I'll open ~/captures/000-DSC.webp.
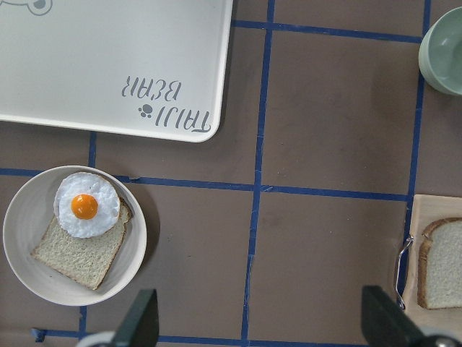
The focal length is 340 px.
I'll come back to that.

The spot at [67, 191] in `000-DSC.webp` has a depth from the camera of 46.5 centimetres.
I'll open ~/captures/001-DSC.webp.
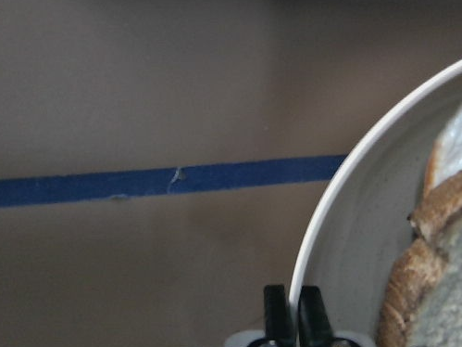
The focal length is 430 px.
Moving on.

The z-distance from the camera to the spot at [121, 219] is 15.9 centimetres.
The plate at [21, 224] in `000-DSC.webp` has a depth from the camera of 47.5 centimetres.
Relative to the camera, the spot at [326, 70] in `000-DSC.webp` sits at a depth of 49.8 centimetres.
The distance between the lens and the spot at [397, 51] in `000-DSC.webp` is 50.0 centimetres.
